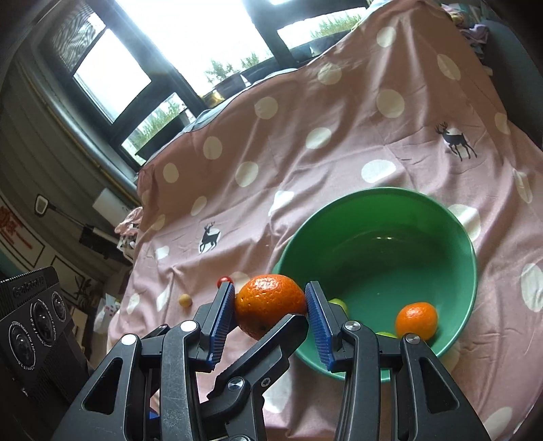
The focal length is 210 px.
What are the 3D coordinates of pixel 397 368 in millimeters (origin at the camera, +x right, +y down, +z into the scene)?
(53, 57, 62)

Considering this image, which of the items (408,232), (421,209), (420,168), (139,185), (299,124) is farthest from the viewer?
(139,185)

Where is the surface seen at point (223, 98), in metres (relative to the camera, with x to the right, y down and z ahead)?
(-0.303, -0.855, 1.111)

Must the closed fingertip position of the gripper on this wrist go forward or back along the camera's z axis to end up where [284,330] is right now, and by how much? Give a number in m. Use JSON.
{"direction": "back", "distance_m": 0.042}

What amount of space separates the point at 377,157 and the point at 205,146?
0.481m

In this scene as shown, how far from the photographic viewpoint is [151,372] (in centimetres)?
6.2

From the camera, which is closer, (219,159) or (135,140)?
(219,159)

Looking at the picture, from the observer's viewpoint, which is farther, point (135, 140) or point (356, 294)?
point (135, 140)

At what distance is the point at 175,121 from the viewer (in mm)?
1117

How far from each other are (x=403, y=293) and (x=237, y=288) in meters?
0.258

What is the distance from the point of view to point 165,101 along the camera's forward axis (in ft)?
3.229

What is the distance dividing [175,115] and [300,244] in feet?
4.287

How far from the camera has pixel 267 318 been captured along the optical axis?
104mm

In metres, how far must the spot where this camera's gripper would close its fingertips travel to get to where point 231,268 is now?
0.253

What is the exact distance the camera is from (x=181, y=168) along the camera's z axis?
630mm

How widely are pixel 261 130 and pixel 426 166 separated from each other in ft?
1.337

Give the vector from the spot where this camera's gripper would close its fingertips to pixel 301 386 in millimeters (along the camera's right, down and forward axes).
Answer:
(32, 130, 51)

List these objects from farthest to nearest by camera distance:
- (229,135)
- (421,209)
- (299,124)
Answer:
(229,135)
(299,124)
(421,209)

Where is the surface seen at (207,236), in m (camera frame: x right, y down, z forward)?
(-0.155, 0.009, 0.495)

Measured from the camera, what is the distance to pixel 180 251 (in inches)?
20.49

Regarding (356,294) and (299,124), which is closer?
(356,294)

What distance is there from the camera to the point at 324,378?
0.189 metres

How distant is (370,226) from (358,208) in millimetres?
33

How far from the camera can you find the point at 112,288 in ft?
5.327

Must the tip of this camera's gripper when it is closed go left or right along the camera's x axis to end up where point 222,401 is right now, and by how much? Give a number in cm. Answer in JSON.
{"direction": "left", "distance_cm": 1.8}

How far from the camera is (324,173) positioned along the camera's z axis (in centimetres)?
40.3

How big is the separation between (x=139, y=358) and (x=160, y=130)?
1481mm
